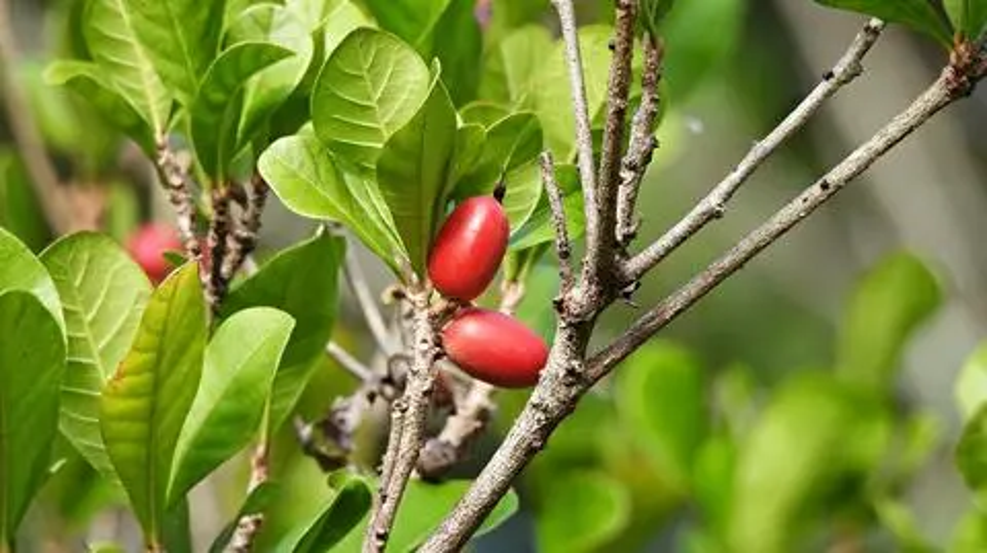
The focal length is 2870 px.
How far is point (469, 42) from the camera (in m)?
0.694
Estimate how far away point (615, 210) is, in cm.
55.4
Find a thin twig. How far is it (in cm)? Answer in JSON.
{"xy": [755, 157], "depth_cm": 58.4}
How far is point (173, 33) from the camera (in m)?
0.658
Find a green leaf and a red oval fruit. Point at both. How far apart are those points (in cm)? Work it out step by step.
Green leaf: pixel (155, 395), depth: about 58.8 cm
Red oval fruit: pixel (469, 249), depth: about 58.6 cm
Difference across the image: about 7.1 cm
Depth difference = 58.8 - 58.6 = 0.2 cm
Total distance = sqrt(difference across the image^2 + depth difference^2) = sqrt(7.1^2 + 0.2^2) = 7.1 cm
